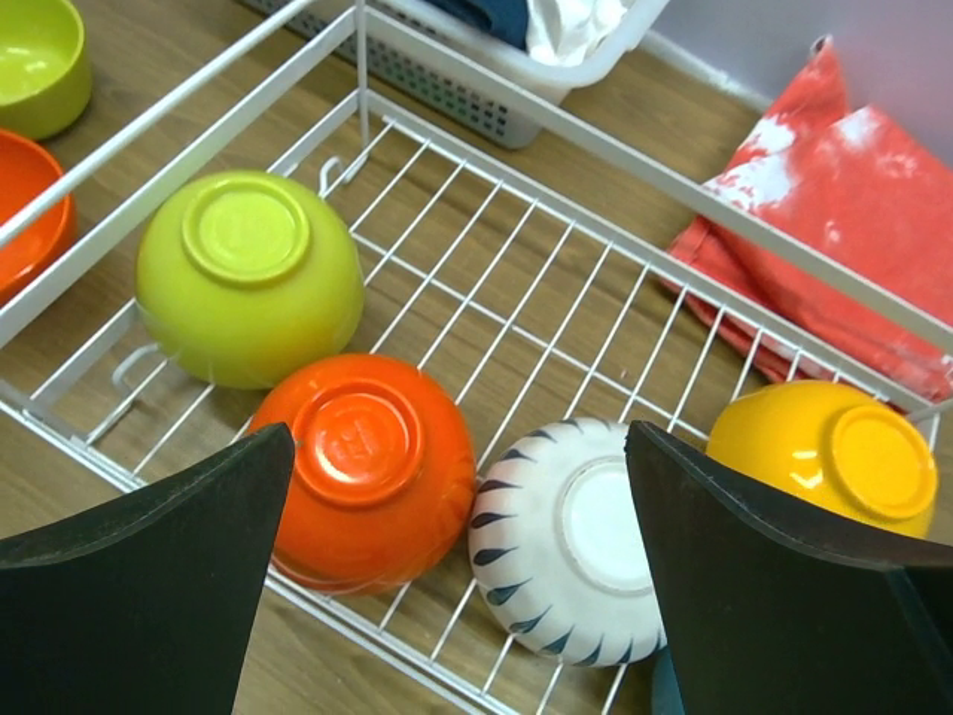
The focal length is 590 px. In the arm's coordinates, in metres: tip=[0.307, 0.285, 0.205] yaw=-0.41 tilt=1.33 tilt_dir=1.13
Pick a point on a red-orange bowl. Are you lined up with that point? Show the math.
Red-orange bowl: pixel (381, 487)
Spot straight below the gripper: (429, 518)
Error right in the image ≈ -0.020 m
Error up in the image ≈ 0.008 m
Image right, in the arm's axes = (cos(yaw), sin(yaw)) = (cos(-0.41), sin(-0.41)) = (0.917, -0.399)
Image up, in the arm's axes = (-sin(yaw), cos(yaw)) = (0.399, 0.917)
Move = error right * image right + error up * image up = -0.020 * (0.917, -0.399) + 0.008 * (0.399, 0.917) = (-0.015, 0.015) m
Goal = tip + move = (0.307, 0.285) + (-0.015, 0.015) = (0.292, 0.300) m
Distance to move = sqrt((-0.015)^2 + 0.015^2) = 0.021 m
Lined up (within 0.02 m)? 0.021 >= 0.02, so no
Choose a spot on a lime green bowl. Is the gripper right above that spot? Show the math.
Lime green bowl: pixel (249, 282)
Spot straight below the gripper: (429, 518)
Error right in the image ≈ -0.081 m
Error up in the image ≈ 0.090 m
Image right, in the arm's axes = (cos(yaw), sin(yaw)) = (cos(-0.41), sin(-0.41)) = (0.917, -0.399)
Image up, in the arm's axes = (-sin(yaw), cos(yaw)) = (0.399, 0.917)
Move = error right * image right + error up * image up = -0.081 * (0.917, -0.399) + 0.090 * (0.399, 0.917) = (-0.038, 0.115) m
Goal = tip + move = (0.307, 0.285) + (-0.038, 0.115) = (0.269, 0.400) m
Distance to move = sqrt((-0.038)^2 + 0.115^2) = 0.121 m
Lined up (within 0.02 m)? 0.121 >= 0.02, so no
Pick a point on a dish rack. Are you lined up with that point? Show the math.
Dish rack: pixel (614, 349)
Spot straight below the gripper: (429, 518)
Error right in the image ≈ 0.122 m
Error up in the image ≈ 0.128 m
Image right, in the arm's axes = (cos(yaw), sin(yaw)) = (cos(-0.41), sin(-0.41)) = (0.917, -0.399)
Image up, in the arm's axes = (-sin(yaw), cos(yaw)) = (0.399, 0.917)
Move = error right * image right + error up * image up = 0.122 * (0.917, -0.399) + 0.128 * (0.399, 0.917) = (0.163, 0.069) m
Goal = tip + move = (0.307, 0.285) + (0.163, 0.069) = (0.470, 0.354) m
Distance to move = sqrt(0.163^2 + 0.069^2) = 0.177 m
Lined up (within 0.02 m)? 0.177 >= 0.02, so no
